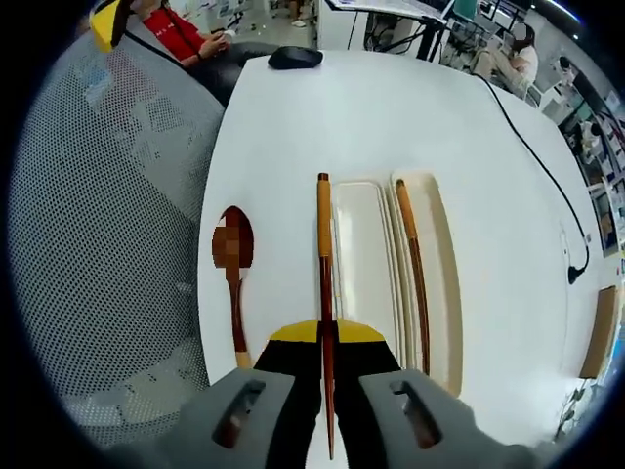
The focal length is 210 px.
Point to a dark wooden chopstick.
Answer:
[322,245]

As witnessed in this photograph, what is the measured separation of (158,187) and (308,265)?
17.6 cm

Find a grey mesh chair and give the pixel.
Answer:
(107, 245)

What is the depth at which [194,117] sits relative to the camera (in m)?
0.20

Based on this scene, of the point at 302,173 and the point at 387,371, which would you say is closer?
the point at 387,371

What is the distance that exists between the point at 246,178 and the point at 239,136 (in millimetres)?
70

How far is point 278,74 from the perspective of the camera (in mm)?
280

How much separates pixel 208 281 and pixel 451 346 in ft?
0.78

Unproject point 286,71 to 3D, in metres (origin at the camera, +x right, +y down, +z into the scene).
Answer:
(-0.064, -0.274, 0.283)

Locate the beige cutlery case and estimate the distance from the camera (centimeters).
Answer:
(362, 292), 17.2 centimeters

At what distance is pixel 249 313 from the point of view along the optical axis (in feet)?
0.54

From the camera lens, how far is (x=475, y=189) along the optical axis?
8.16 inches

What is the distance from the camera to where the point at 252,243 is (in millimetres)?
177

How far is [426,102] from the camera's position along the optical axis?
0.26 metres

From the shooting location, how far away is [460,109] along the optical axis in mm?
260

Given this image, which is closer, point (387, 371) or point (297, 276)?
point (387, 371)

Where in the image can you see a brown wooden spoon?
[233, 277]

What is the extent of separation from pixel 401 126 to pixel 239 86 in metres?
0.27

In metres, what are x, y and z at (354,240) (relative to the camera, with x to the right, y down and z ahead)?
(0.028, 0.011, 0.186)

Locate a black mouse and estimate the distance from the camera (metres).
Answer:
[295,57], 0.265 metres

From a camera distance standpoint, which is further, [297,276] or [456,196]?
[456,196]

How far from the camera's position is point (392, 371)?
6.0 centimetres
